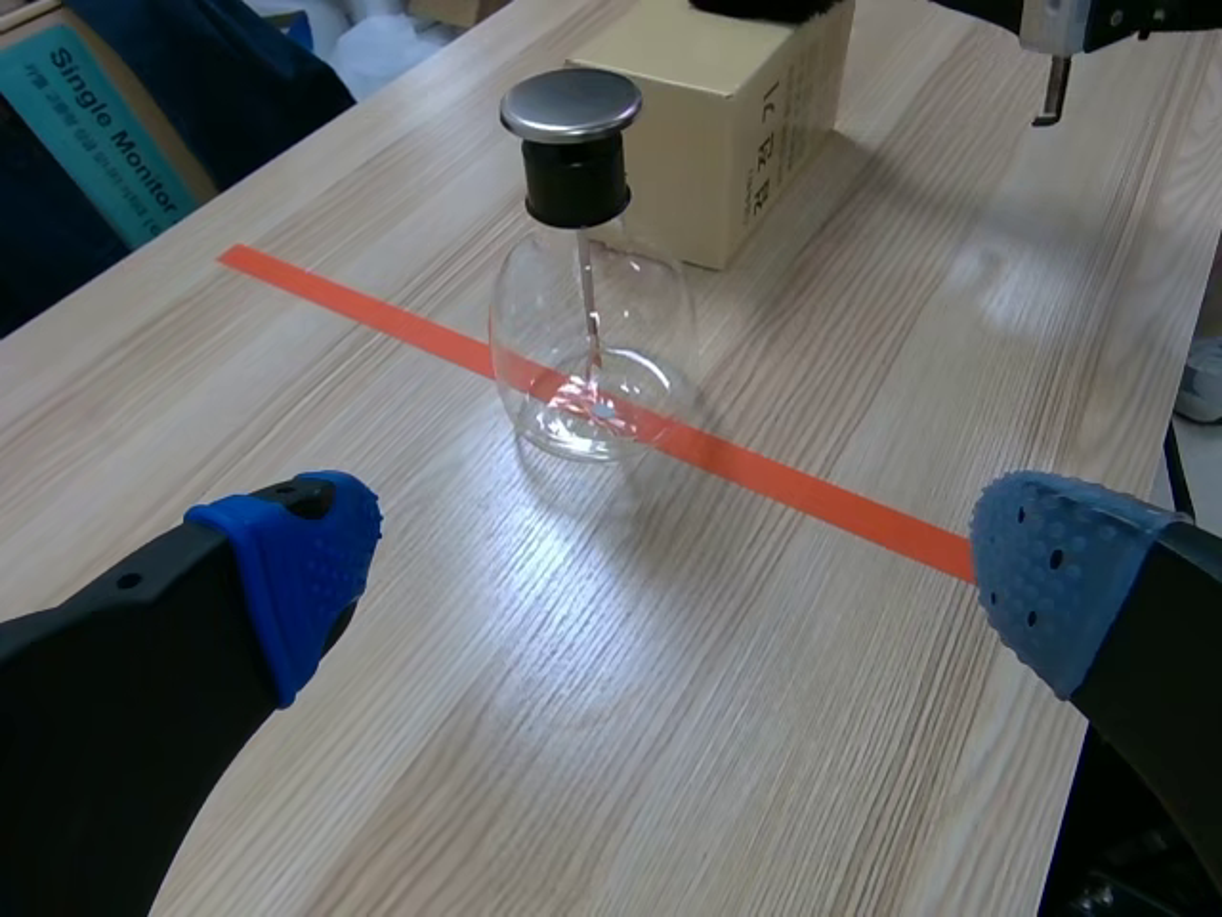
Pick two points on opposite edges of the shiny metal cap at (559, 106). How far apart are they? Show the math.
True size ≈ 4.8 cm
Opposite edges: (501, 106), (640, 106)
Size in pixels = 640 - 501 = 139 px
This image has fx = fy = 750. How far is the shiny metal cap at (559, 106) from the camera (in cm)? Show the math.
Distance = focal length × true size / size in pixels = 750 × 4.8 / 139 = 25.9 cm
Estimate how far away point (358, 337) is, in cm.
42.3
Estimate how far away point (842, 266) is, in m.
0.426
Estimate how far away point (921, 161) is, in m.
0.482
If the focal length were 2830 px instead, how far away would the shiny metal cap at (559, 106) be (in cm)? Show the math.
Distance = focal length × true size / size in pixels = 2830 × 4.8 / 139 = 97.7 cm
